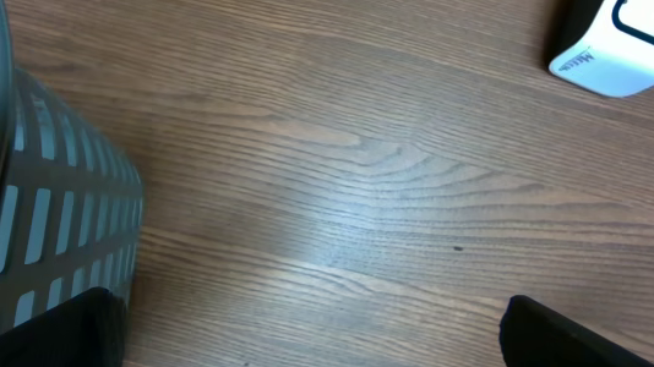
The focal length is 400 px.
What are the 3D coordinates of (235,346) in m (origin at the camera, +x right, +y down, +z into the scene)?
(-0.079, 0.141, 0.343)

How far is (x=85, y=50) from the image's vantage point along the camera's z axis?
336 millimetres

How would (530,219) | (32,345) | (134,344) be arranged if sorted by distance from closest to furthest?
(32,345), (134,344), (530,219)

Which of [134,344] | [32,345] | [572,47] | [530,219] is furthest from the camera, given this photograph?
[530,219]

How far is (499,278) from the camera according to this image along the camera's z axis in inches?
15.06

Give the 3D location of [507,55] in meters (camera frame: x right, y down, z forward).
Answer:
(0.179, -0.127, 0.397)

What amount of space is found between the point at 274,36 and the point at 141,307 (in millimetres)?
267

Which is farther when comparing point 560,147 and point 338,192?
point 560,147

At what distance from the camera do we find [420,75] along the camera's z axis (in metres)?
0.38

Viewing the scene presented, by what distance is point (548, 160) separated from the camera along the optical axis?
1.303ft

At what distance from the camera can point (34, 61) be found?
1.080ft

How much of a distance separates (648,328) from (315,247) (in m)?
0.34

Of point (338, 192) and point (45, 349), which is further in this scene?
point (338, 192)

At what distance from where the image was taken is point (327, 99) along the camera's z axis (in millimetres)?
367

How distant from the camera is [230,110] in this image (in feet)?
1.16

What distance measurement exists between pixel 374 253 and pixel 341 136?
0.11 meters

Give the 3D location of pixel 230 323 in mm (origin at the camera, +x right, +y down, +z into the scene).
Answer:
(-83, 121, 343)

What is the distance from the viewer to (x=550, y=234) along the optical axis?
1.290 ft

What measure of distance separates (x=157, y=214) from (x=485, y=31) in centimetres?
35.7

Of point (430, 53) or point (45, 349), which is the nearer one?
point (45, 349)

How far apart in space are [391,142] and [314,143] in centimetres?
7.3

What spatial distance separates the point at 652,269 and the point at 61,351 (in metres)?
0.50

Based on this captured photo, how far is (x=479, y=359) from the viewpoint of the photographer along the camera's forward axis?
375mm
